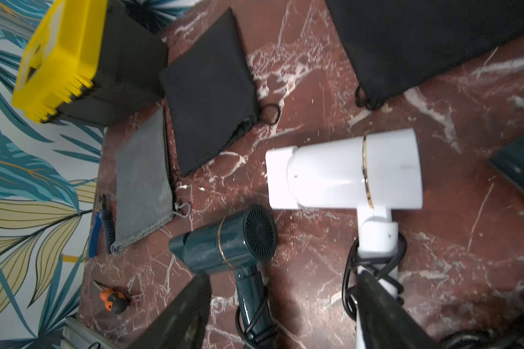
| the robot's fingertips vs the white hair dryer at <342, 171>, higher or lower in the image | lower |
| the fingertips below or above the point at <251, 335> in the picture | above |
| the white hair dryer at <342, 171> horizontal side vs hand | right |
